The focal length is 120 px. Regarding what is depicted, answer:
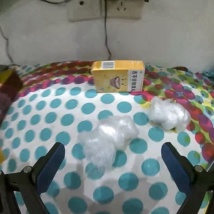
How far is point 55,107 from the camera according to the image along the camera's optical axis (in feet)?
0.696

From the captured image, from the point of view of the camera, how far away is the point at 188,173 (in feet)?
0.186

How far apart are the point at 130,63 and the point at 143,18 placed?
0.397 ft

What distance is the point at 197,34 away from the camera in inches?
7.24

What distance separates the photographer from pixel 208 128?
0.506 ft

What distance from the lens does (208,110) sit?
0.178m

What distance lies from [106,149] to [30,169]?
0.261ft

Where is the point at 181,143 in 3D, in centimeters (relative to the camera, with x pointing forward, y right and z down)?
(14.8, 10.8, 5.4)

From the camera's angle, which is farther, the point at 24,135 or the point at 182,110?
the point at 24,135

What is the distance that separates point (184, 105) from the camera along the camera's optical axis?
0.627ft

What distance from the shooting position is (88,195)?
0.118 m

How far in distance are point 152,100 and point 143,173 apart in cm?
10.2

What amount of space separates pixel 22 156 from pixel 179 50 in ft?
1.289

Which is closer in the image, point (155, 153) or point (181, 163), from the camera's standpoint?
point (181, 163)

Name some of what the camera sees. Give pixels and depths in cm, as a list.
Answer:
- wall [139,39]: 24.3 cm

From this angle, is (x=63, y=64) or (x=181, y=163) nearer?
(x=181, y=163)

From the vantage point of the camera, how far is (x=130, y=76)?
0.194 m

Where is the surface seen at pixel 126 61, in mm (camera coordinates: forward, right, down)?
(198, 34, -79)
